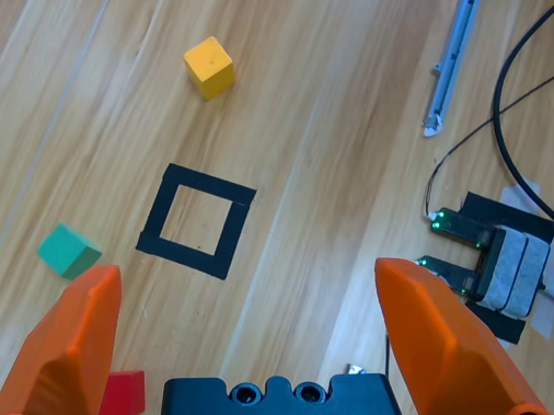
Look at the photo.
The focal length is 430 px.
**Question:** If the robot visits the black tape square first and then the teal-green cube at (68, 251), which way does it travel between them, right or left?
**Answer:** Left.

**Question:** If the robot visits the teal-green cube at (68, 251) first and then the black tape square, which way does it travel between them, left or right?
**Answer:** Right.

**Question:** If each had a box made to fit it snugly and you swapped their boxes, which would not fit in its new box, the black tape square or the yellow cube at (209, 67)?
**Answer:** The black tape square.

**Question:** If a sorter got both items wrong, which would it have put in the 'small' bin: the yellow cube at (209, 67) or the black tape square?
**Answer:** The black tape square.

